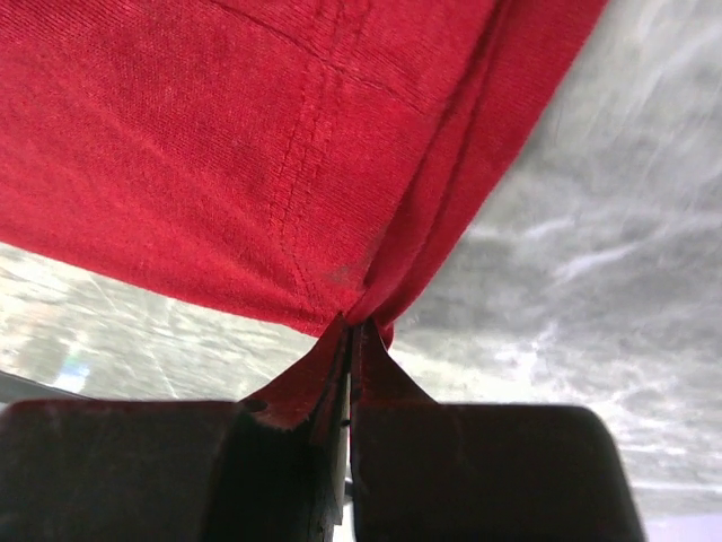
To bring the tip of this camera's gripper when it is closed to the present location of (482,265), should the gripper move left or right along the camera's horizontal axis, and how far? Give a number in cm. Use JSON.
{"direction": "right", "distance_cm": 3.5}

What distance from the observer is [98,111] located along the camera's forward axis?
0.340 ft

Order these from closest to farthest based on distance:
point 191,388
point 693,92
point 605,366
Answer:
point 693,92, point 605,366, point 191,388

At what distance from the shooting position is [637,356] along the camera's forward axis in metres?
0.134

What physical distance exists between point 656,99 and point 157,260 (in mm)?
144

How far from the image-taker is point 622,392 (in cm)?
15.4

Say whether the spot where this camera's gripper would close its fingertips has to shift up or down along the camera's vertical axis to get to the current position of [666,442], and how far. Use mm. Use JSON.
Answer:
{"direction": "down", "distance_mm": 52}

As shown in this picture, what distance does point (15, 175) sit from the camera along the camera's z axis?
13.0 cm

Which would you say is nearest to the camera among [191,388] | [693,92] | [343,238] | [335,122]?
[693,92]

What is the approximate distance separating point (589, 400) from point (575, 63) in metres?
0.134

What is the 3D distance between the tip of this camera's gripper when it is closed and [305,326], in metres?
0.020

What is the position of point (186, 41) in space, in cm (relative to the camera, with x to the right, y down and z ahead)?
(-3.6, -4.4, 8.5)

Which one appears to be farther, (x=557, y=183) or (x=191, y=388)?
(x=191, y=388)

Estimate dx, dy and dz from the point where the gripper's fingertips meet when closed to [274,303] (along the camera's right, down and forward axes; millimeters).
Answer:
(-27, -7, 1)

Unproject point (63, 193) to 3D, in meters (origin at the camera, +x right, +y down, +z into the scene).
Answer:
(-0.093, -0.023, 0.133)

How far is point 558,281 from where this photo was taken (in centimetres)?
11.5

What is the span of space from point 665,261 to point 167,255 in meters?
0.142

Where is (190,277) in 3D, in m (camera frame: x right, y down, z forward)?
(-0.062, 0.003, 0.152)

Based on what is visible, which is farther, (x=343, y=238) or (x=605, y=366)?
(x=605, y=366)

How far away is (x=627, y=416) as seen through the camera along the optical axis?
0.168m

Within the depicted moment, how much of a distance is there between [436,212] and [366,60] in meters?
0.036

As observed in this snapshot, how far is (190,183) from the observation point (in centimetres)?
11.5

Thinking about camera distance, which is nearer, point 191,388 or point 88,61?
point 88,61

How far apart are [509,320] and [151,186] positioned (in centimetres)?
10.9

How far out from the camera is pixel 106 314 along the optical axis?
0.203 metres

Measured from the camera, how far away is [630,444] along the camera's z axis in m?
0.189

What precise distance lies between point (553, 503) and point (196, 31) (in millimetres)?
93
